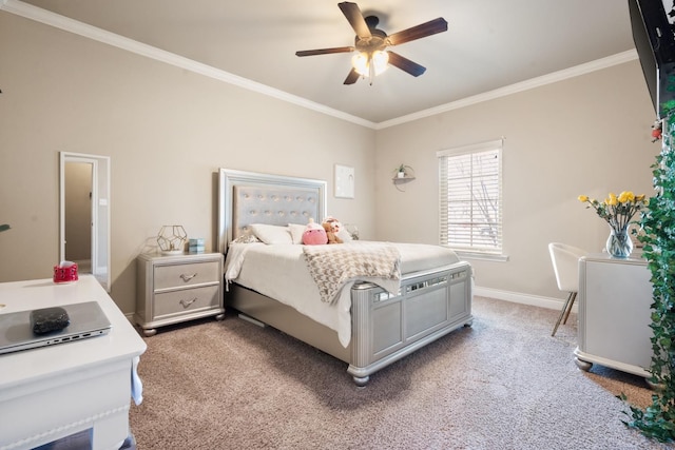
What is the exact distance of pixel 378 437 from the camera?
4.93 ft

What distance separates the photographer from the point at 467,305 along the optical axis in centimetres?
296

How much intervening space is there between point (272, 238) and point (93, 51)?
7.86 feet

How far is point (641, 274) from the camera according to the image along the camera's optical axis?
1985 millimetres

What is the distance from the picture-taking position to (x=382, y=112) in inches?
192

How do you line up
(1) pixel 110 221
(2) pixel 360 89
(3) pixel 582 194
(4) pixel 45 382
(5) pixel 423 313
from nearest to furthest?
(4) pixel 45 382
(5) pixel 423 313
(1) pixel 110 221
(3) pixel 582 194
(2) pixel 360 89

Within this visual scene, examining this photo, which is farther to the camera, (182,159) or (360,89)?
(360,89)

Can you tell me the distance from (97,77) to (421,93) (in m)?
3.61

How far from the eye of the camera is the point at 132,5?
2.47 m

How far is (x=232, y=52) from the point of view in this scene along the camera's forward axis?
10.4ft

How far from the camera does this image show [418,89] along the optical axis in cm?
399

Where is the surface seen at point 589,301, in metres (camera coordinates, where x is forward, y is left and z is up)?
(2.16, -1.77, -0.54)

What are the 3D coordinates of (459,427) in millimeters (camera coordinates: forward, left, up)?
(1582, -630, -1048)

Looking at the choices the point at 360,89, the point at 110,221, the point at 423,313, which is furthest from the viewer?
the point at 360,89

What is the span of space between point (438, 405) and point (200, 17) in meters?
3.43

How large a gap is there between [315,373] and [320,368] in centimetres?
7

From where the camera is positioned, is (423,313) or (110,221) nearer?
(423,313)

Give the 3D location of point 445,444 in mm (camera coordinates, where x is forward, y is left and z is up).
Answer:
(1463, -517, -1049)

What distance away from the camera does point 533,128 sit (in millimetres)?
3760

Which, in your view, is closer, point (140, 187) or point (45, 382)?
point (45, 382)

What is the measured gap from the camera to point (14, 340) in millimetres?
711

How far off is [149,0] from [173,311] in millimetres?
2623

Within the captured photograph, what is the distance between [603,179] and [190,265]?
439 centimetres
